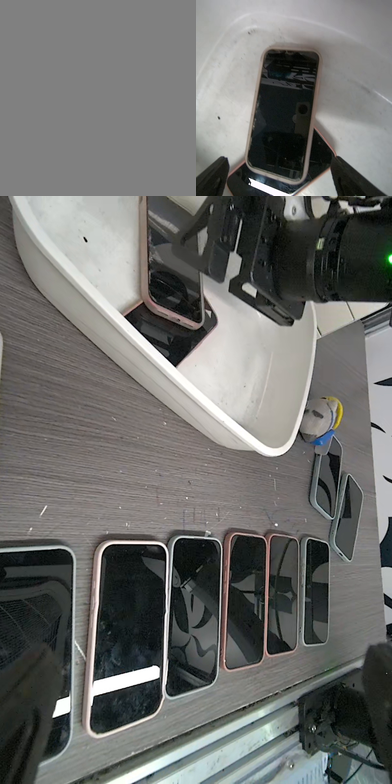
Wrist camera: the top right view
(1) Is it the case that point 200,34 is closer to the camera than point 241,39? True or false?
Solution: True.
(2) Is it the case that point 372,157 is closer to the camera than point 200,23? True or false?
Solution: False.
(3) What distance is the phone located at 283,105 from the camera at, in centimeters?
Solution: About 13.5 centimetres.
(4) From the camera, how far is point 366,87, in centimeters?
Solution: About 14.3 centimetres.
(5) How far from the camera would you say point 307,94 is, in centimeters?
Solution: About 13.3 centimetres.
